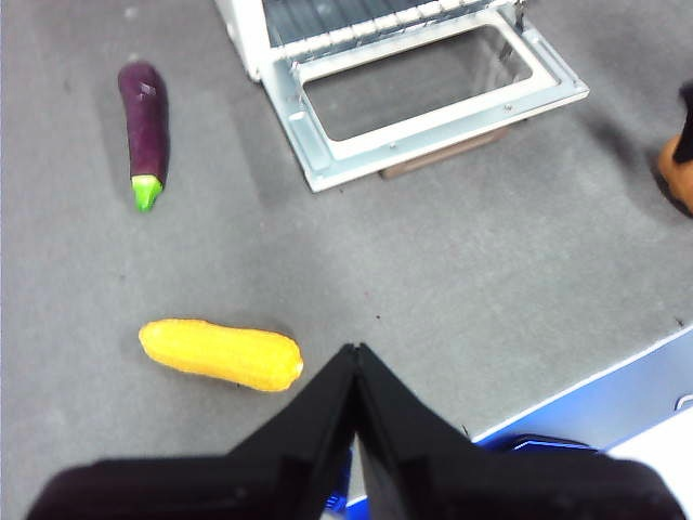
the yellow corn cob how wide
Tell me briefly.
Somewhere near 3.8 cm.
Teleop here, how wide is the eggplant at (141, 83) so I can set the jaws? Tell me briefly.
roughly 3.9 cm
What's the distance from my viewpoint to the eggplant at (141, 83)? Tell me briefly.
Estimated at 49.6 cm.
The yellow corn cob, length end to end? Tell me briefly.
Around 13.3 cm long.
Depth estimate for the yellow corn cob, please. Tell me briefly.
Around 38.0 cm.
